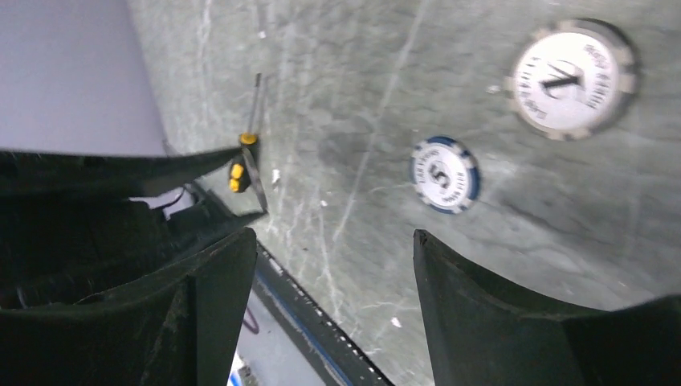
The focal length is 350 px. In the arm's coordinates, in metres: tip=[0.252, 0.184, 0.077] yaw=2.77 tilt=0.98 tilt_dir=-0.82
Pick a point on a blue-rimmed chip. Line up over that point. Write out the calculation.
Blue-rimmed chip: pixel (443, 168)
Where the gripper would land: (433, 192)
Offset right in the image: about 0.005 m
Offset up in the image: about 0.016 m
Image right, in the arm's axes = (cos(yaw), sin(yaw)) = (cos(2.77), sin(2.77)) = (-0.932, 0.363)
Image up, in the arm's axes = (-sin(yaw), cos(yaw)) = (-0.363, -0.932)
Move = offset right * image right + offset up * image up = 0.005 * (-0.932, 0.363) + 0.016 * (-0.363, -0.932) = (-0.010, -0.013) m
Target = tip + move = (0.252, 0.184) + (-0.010, -0.013) = (0.242, 0.171) m
Length of the move = sqrt((-0.010)^2 + (-0.013)^2) = 0.016 m
Already lined up (within 0.02 m)? 0.016 < 0.02, so yes
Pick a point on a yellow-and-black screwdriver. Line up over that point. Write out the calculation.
Yellow-and-black screwdriver: pixel (249, 138)
Where the gripper would land: (433, 192)
Offset right in the image: about -0.222 m
Offset up in the image: about -0.032 m (measured in the arm's xy plane; from this camera angle, the point appears above the landing spot)
Image right, in the arm's axes = (cos(yaw), sin(yaw)) = (cos(2.77), sin(2.77)) = (-0.932, 0.363)
Image up, in the arm's axes = (-sin(yaw), cos(yaw)) = (-0.363, -0.932)
Move = offset right * image right + offset up * image up = -0.222 * (-0.932, 0.363) + (-0.032) * (-0.363, -0.932) = (0.219, -0.051) m
Target = tip + move = (0.252, 0.184) + (0.219, -0.051) = (0.471, 0.133) m
Length of the move = sqrt(0.219^2 + (-0.051)^2) = 0.225 m
Already lined up (within 0.02 m)? 0.225 >= 0.02, so no
